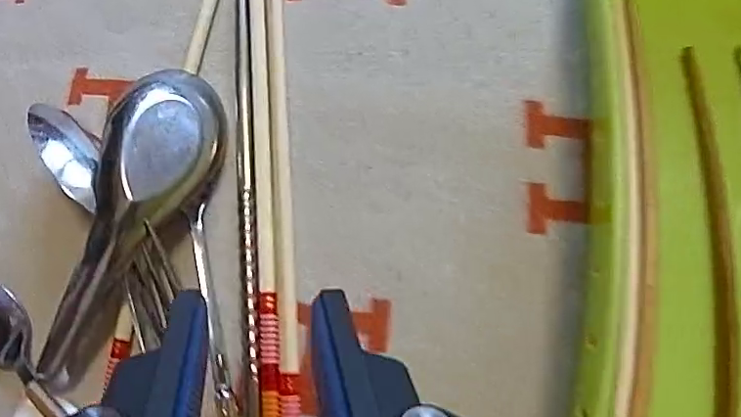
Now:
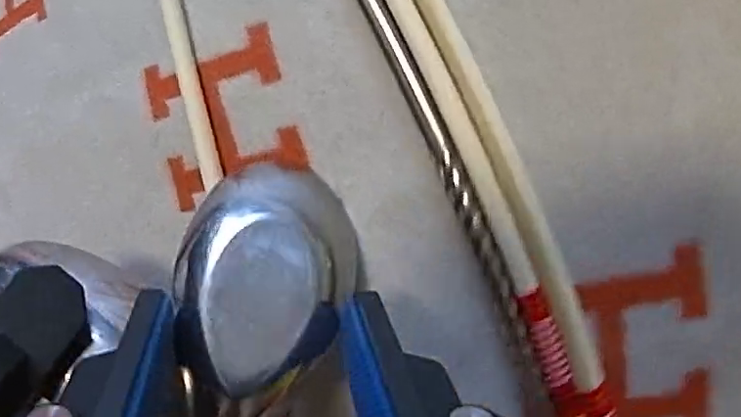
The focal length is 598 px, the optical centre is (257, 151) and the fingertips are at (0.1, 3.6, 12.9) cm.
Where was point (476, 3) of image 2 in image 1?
[304, 112]
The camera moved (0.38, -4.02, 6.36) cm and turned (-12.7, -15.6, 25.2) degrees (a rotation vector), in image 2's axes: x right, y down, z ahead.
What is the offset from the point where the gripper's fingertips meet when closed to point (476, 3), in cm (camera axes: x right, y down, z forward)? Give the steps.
Same point in image 1: (304, 112)
Lens distortion: too large to triangulate
Depth by eye ≈ 11.7 cm
Right of the camera ≈ 4.6 cm
Down from the camera ≈ -3.1 cm
From the fingertips = (right, down, depth) − fingertips = (4.6, -3.1, 11.7) − (0.1, 3.6, 12.9) = (4.5, -6.7, -1.2) cm
Is that point where the fingertips would close? no
